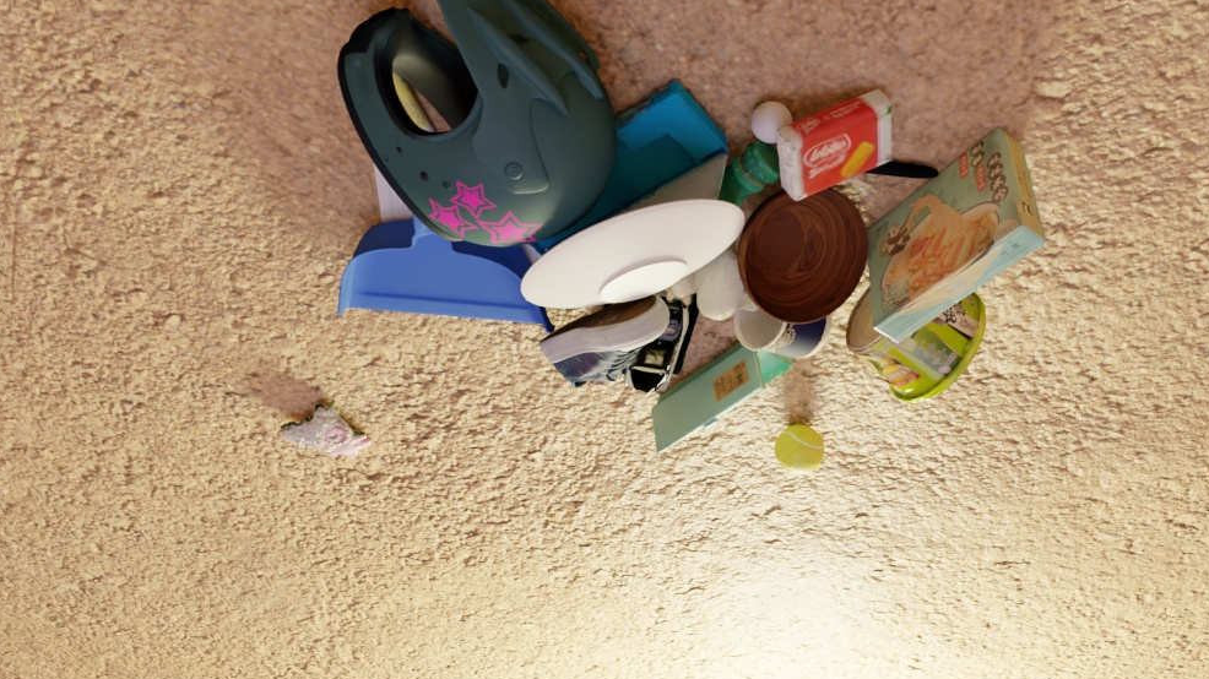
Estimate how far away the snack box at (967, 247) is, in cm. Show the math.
Edge pixels: (869, 291), (1031, 180)
Real size ≈ 19.7 cm
Apparent size = √((1031 − 869)² + (291 − 180)²) = 196 px
Focal length ≈ 1130 px
Distance from the camera = focal length × real size / apparent size = 1130 × 19.7 / 196 = 113.6 cm
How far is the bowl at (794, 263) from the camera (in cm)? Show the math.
Edge pixels: (785, 192), (785, 321)
Real size ≈ 13.7 cm
Apparent size = 321 − 192 = 129 px
Distance from the camera = focal length × real size / apparent size = 1130 × 13.7 / 129 = 120.0 cm
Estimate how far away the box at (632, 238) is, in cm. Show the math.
Edge pixels: (677, 82), (538, 305)
Real size ≈ 26.1 cm
Apparent size = √((677 − 538)² + (305 − 82)²) = 263 px
Distance from the camera = focal length × real size / apparent size = 1130 × 26.1 / 263 = 112.1 cm
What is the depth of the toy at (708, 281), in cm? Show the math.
Edge pixels: (668, 296), (738, 268)
Real size ≈ 8.4 cm
Apparent size = √((738 − 668)² + (296 − 268)²) = 75 px
Distance from the camera = focal length × real size / apparent size = 1130 × 8.4 / 75 = 126.6 cm
